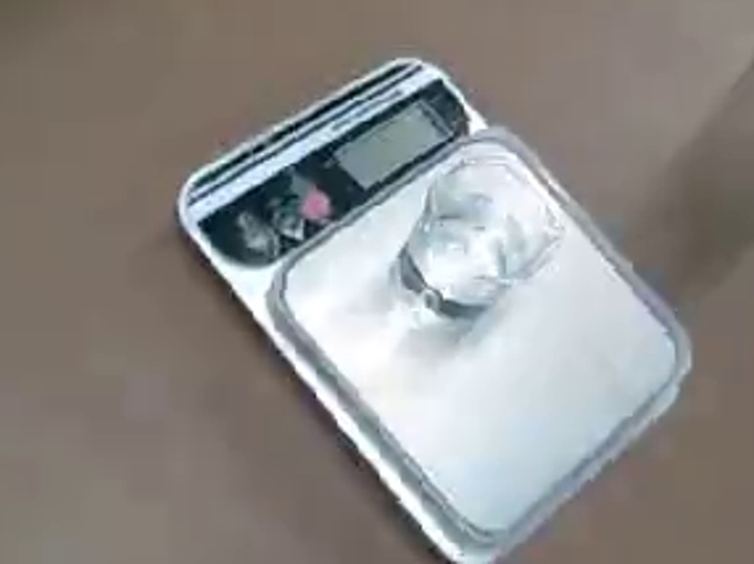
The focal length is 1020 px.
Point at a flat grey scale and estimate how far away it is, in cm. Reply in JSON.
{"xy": [489, 349], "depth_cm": 43.2}
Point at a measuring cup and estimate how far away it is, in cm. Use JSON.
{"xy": [481, 233], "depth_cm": 44.4}
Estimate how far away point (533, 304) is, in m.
0.445
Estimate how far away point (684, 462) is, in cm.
48.2
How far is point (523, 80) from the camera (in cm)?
51.9
